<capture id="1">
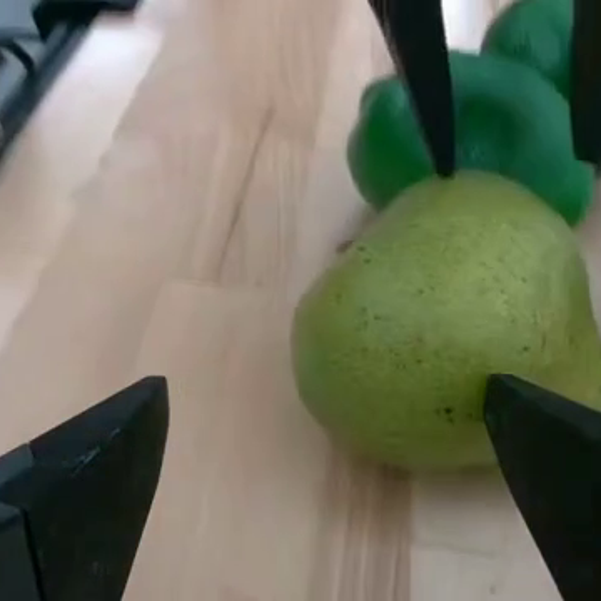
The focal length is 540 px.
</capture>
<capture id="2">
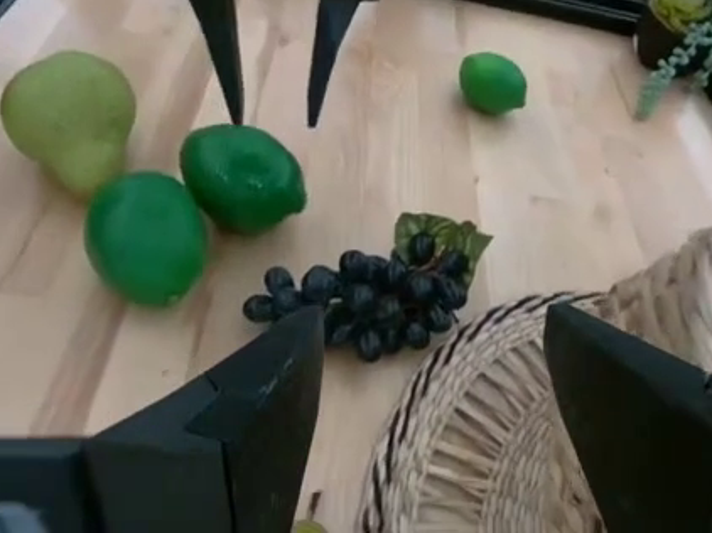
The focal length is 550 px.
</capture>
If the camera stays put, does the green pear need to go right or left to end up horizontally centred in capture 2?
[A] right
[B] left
A
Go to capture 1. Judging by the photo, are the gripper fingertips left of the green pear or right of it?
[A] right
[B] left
B
